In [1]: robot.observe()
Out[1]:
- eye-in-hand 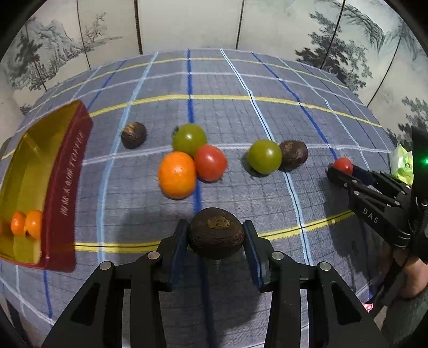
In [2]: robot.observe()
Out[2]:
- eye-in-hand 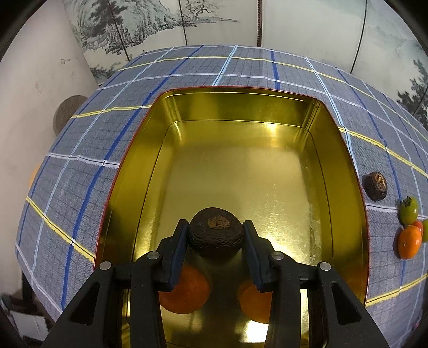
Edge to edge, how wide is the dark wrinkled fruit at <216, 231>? 36mm
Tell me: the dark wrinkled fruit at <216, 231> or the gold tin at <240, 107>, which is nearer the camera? the dark wrinkled fruit
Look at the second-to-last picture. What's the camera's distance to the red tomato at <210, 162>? 147mm
